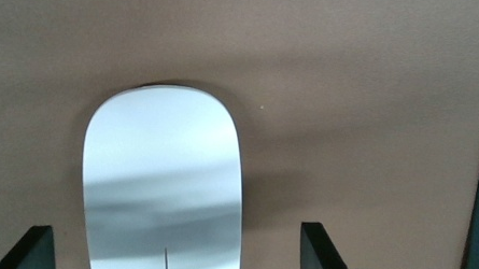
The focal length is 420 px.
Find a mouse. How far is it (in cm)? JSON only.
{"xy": [165, 204], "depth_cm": 15.7}
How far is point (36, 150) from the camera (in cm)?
16.1
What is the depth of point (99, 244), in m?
0.158
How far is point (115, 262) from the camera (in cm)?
16.1
